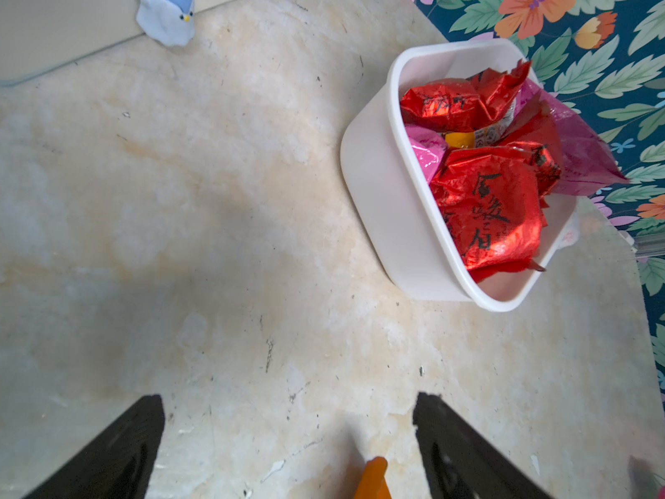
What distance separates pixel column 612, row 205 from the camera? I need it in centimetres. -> 62.4
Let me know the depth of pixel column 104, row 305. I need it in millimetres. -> 114
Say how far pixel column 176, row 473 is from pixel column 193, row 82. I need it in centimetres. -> 19.6
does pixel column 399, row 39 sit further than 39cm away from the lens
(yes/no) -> no
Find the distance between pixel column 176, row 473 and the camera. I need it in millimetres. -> 119
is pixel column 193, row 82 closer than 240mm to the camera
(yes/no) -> yes
